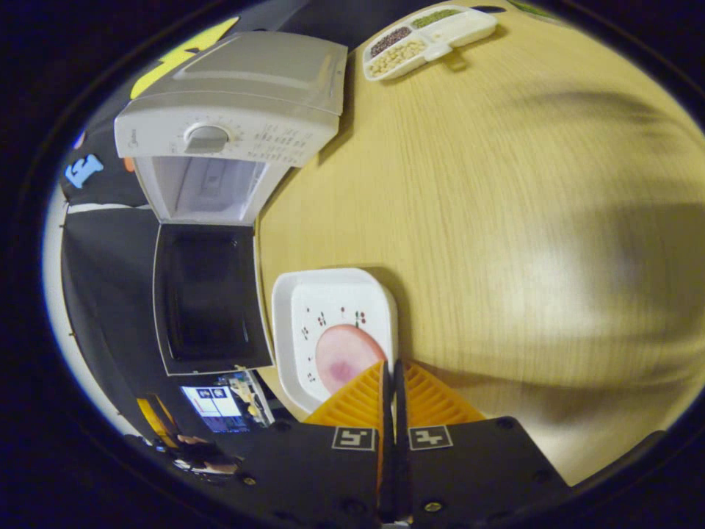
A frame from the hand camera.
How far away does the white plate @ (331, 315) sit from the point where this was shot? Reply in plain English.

7.6 inches from the camera.

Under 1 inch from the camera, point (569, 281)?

no

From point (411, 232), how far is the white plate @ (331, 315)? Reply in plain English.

roughly 4.2 inches

